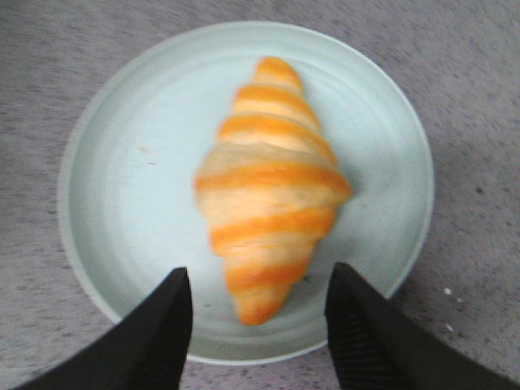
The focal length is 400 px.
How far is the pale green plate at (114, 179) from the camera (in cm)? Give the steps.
Real size ≈ 20.3 cm
Opposite edges: (85, 109), (409, 273)
Size in pixels = √((409 - 85)² + (273 - 109)²) = 363 px
Distance from the camera = focal length × real size / size in pixels = 400 × 20.3 / 363 = 22.4 cm
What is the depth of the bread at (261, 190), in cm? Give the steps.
Real size ≈ 7.6 cm
Opposite edges: (205, 157), (329, 231)
Size in pixels = √((329 - 205)² + (231 - 157)²) = 144 px
Distance from the camera = focal length × real size / size in pixels = 400 × 7.6 / 144 = 21.1 cm
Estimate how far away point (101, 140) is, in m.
0.25
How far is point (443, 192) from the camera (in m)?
0.24
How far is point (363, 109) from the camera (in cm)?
25.2
